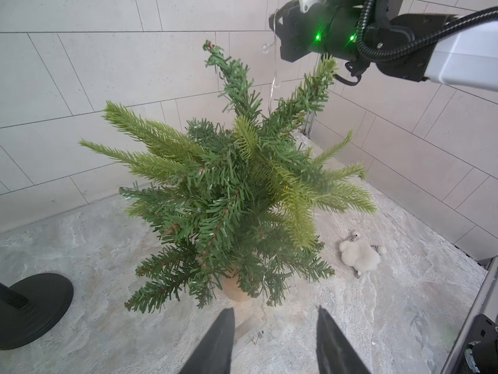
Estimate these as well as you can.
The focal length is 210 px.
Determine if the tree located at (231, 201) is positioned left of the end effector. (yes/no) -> Yes
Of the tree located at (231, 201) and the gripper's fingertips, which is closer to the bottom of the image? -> The gripper's fingertips
